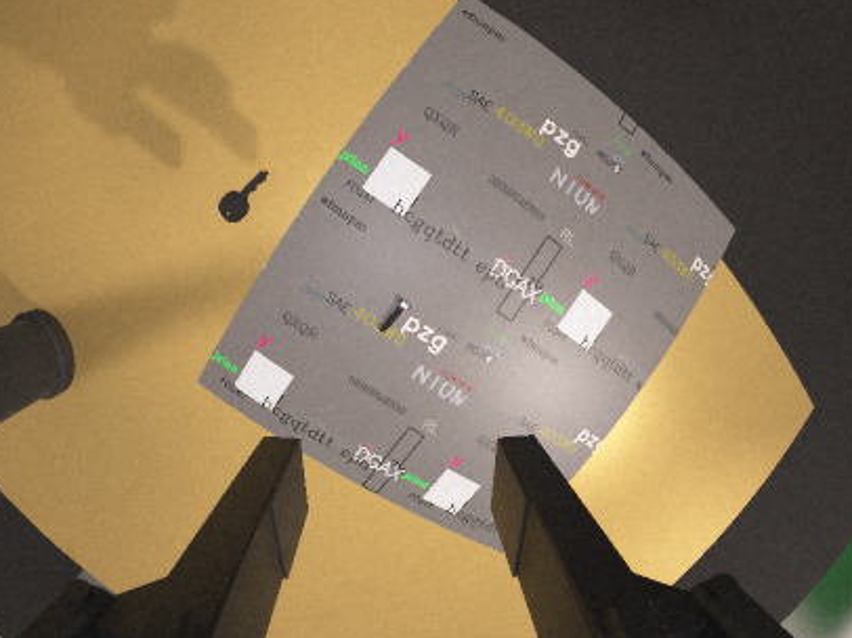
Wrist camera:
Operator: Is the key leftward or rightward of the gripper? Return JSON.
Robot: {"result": "left"}
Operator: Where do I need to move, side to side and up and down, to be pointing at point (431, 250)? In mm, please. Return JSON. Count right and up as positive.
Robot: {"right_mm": 26, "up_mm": 43}
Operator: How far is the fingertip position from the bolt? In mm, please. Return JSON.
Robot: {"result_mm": 233}
